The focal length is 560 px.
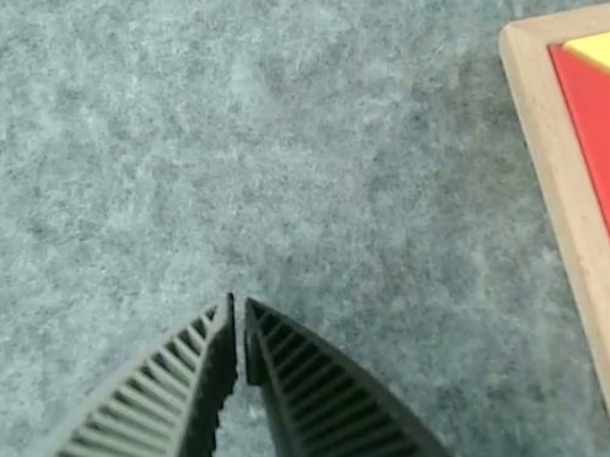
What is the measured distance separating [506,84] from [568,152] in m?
0.025

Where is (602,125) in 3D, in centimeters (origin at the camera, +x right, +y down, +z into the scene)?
(7.7, -2.6, 14.9)

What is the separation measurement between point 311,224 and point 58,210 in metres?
0.067

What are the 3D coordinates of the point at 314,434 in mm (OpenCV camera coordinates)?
(2, 32, 87)

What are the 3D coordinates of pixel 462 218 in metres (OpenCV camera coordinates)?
(0.042, -0.003, 0.151)

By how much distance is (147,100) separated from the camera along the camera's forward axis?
0.153 meters

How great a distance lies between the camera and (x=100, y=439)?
0.274 ft

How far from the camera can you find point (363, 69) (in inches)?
6.13

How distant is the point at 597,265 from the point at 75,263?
5.25 inches

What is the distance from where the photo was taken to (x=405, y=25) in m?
0.158

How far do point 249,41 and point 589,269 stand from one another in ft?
0.353

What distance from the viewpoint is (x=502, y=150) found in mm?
154

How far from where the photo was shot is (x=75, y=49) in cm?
15.5

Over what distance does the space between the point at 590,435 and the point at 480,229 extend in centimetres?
5.8

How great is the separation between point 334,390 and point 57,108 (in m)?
0.110

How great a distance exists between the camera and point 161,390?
9.5 centimetres

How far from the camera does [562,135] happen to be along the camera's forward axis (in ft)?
0.489

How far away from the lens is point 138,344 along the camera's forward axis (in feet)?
0.463
